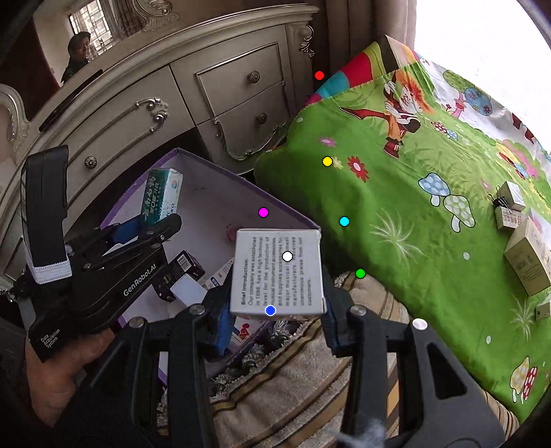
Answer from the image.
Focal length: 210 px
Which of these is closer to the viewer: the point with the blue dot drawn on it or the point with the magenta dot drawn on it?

the point with the blue dot drawn on it

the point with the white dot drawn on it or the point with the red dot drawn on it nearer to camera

the point with the white dot drawn on it

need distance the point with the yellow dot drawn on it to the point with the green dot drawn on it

~5.1 inches

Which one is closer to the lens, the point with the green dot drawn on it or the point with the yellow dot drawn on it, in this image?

the point with the green dot drawn on it

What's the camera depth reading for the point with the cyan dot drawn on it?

~8.6 inches

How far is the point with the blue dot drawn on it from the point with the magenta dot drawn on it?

~8.6 inches

